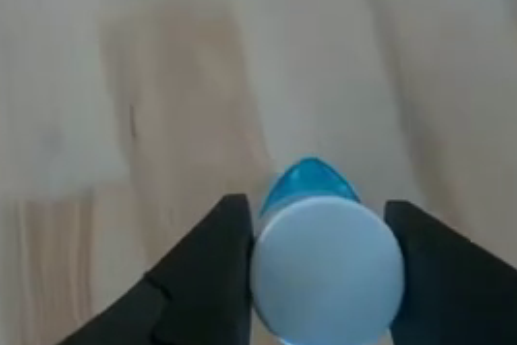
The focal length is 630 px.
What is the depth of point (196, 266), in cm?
7.9
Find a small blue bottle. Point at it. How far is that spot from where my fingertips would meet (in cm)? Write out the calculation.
Where the fingertips would meet: pixel (317, 226), depth ≈ 11.0 cm
Small blue bottle: pixel (324, 276), depth ≈ 8.6 cm
Forward = object depth − fingertip depth = 8.6 − 11.0 = -2.4 cm
Right of the fingertips ≈ -0.1 cm
Down from the fingertips ≈ 0.3 cm
Total distance = √(forward² + right² + down²) = √((-2.4)² + (-0.1)² + 0.3²) = 2.4 cm
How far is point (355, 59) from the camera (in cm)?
19.7
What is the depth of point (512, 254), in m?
0.19
